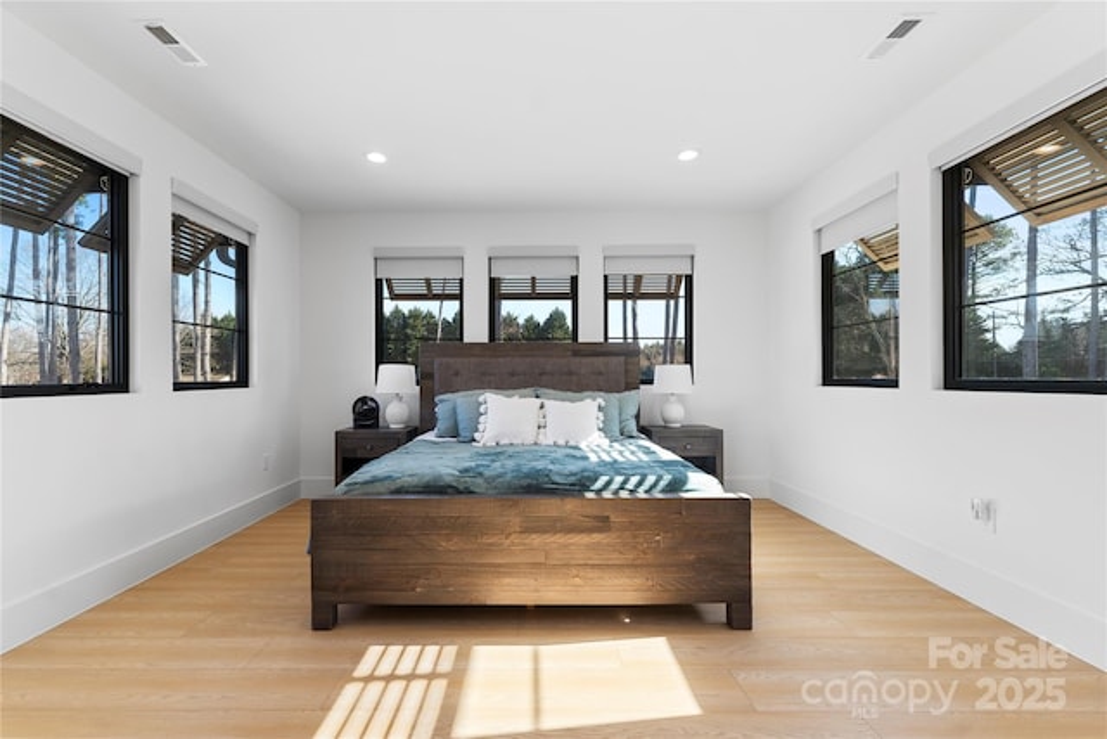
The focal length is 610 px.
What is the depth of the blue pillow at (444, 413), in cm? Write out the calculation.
Endpoints: (447, 394), (447, 438)
True span: about 29.9 cm
Apparent span = 438 - 394 = 44 px
Depth = focal length * true span / apparent span = 610 * 29.9 / 44 = 414.5 cm
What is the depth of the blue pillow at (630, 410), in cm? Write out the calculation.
Endpoints: (629, 390), (629, 437)
True span: about 33.2 cm
Apparent span = 437 - 390 = 47 px
Depth = focal length * true span / apparent span = 610 * 33.2 / 47 = 430.9 cm
